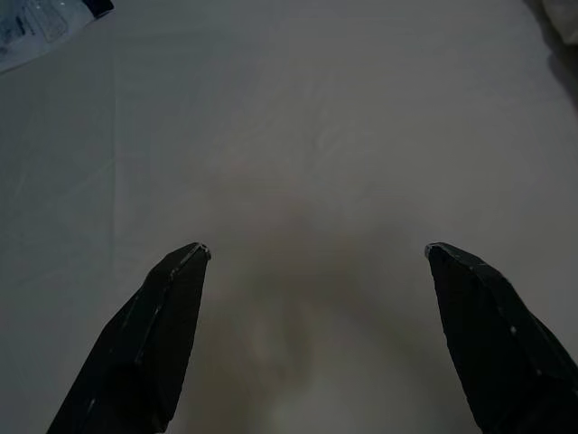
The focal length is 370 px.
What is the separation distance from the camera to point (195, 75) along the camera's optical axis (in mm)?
498

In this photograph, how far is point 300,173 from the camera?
14.62 inches

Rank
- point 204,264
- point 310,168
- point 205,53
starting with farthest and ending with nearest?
point 205,53 > point 310,168 > point 204,264

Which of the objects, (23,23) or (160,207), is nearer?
(160,207)

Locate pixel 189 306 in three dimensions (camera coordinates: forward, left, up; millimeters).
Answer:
(89, 25, -22)

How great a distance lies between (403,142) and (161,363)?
336mm

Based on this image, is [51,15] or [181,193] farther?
[51,15]

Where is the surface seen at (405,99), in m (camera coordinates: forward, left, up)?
(0.388, -0.122, 0.124)

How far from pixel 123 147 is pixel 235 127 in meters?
0.152

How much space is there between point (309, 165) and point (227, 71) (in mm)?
204

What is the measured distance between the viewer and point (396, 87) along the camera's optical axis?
1.312 ft

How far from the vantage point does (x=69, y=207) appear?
434mm

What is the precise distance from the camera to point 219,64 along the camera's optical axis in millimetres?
496

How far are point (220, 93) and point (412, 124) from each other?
0.239 meters

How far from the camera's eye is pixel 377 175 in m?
0.349

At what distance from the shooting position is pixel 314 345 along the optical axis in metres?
0.289

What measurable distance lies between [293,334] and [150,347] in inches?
9.55

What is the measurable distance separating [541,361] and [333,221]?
0.274 m

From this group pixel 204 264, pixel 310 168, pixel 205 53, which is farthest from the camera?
pixel 205 53

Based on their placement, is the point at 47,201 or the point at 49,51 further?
the point at 49,51

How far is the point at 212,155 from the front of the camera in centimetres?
41.4

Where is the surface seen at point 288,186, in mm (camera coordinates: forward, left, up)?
(367, 3, 30)

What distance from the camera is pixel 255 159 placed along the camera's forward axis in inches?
15.54
